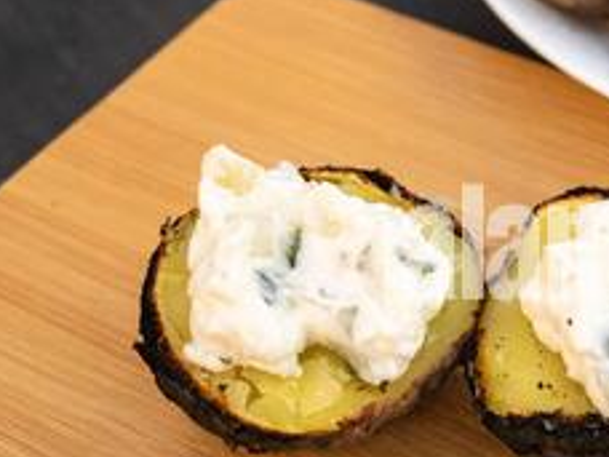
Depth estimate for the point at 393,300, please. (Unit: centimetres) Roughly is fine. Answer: About 48 centimeters
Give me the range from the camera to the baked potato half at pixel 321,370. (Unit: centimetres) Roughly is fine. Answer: About 49 centimeters
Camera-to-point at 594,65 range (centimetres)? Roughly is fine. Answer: About 60 centimeters
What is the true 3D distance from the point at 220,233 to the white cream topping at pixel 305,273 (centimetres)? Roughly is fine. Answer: About 2 centimeters
